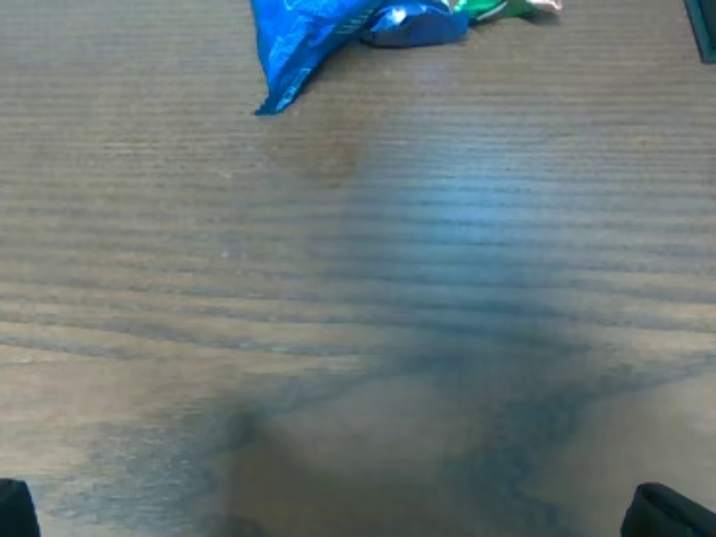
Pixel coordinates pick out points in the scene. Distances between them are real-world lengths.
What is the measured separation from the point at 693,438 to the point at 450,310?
0.074 meters

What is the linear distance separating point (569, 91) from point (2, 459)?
218mm

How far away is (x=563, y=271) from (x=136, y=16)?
0.188m

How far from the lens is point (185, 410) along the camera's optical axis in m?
0.178

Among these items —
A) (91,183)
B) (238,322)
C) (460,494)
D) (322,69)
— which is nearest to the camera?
(460,494)

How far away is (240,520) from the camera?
16.5 centimetres

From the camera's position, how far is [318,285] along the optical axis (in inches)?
7.72

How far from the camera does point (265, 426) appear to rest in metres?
0.176

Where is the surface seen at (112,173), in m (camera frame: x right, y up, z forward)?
(-0.085, 0.033, 0.216)

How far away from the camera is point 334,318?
0.191m

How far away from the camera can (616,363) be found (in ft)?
0.606

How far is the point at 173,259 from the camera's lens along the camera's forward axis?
20.0 centimetres

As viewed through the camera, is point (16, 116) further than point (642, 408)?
Yes

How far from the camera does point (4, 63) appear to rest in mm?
240

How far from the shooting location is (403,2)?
0.740 ft

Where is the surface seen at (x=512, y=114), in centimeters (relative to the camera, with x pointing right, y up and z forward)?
(5.3, 5.3, 22.6)

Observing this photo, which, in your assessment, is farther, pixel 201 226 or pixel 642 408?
pixel 201 226

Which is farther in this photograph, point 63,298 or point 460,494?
point 63,298

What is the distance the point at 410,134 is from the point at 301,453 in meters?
0.114

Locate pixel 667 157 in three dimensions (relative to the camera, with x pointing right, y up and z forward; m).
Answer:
(0.102, 0.037, 0.218)

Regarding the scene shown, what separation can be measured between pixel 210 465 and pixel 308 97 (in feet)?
0.432

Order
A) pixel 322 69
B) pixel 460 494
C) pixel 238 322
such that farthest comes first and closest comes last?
pixel 322 69, pixel 238 322, pixel 460 494

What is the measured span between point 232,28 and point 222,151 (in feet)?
0.194
